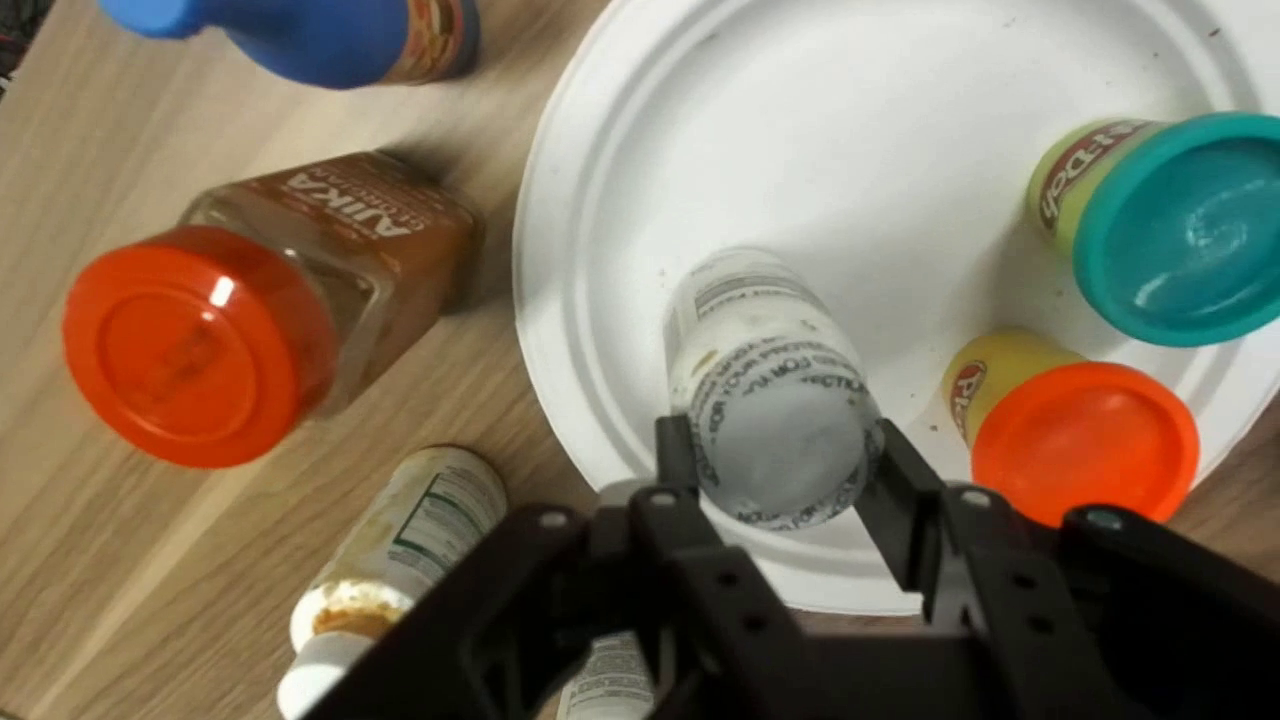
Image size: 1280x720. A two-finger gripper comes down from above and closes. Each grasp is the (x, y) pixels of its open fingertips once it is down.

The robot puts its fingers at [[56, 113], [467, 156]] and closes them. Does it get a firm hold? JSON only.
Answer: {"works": false, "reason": "slips"}

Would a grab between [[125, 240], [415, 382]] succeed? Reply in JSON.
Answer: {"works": true}

